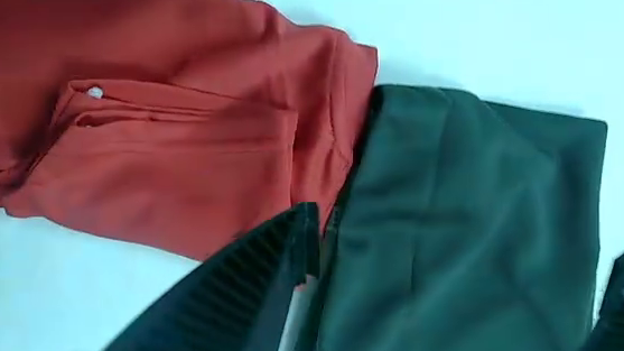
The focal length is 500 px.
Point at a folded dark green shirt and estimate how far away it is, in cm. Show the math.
Pixel: (480, 159)
Endpoints: (328, 232), (594, 290)
Size in pixels = √((594 - 328)² + (290 - 232)²) = 272 px
True size ≈ 15.3 cm
Depth = focal length · true size / size in pixels = 500 · 15.3 / 272 = 28.1 cm
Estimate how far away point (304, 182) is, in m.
0.242
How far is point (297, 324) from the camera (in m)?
0.262
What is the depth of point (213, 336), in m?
0.087
